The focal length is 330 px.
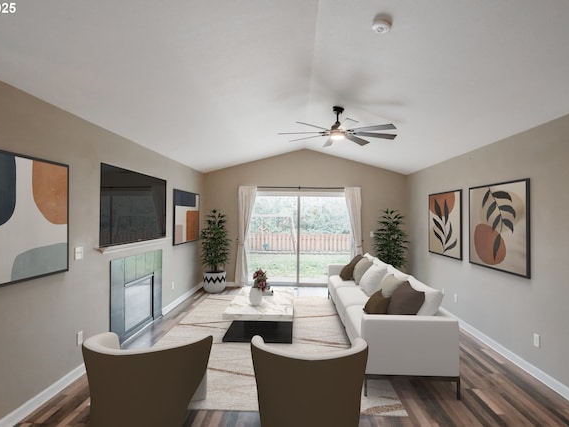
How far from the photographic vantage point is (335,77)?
10.4ft

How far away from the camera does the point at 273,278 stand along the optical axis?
696 centimetres

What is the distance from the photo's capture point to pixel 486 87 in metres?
2.64

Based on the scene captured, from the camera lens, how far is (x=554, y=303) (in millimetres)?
2835

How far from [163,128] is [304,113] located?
5.92ft

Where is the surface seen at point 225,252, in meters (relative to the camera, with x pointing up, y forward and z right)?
(-0.78, 6.56, -1.17)

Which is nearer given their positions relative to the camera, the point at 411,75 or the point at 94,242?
the point at 411,75

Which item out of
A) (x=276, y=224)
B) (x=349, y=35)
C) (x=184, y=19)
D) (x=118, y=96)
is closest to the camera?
(x=184, y=19)

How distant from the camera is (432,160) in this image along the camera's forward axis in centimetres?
522

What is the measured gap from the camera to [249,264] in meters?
6.89

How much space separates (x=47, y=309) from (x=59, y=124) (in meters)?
1.53

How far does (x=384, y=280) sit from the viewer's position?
343cm

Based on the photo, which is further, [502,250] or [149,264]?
[149,264]

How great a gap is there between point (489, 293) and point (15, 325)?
453 cm

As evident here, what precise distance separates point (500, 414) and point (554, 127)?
2.43 metres

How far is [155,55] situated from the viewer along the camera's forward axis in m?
2.34

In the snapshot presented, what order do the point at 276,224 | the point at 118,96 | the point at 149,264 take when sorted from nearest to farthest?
the point at 118,96
the point at 149,264
the point at 276,224

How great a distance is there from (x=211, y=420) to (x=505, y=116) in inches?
143

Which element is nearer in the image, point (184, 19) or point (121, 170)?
point (184, 19)

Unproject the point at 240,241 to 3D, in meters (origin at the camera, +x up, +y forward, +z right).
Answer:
(-0.58, 6.79, -0.91)

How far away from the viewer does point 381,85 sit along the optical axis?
122 inches

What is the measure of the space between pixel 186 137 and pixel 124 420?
336 cm

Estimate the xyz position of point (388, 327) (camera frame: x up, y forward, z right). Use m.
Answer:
(-0.93, 2.67, 0.85)
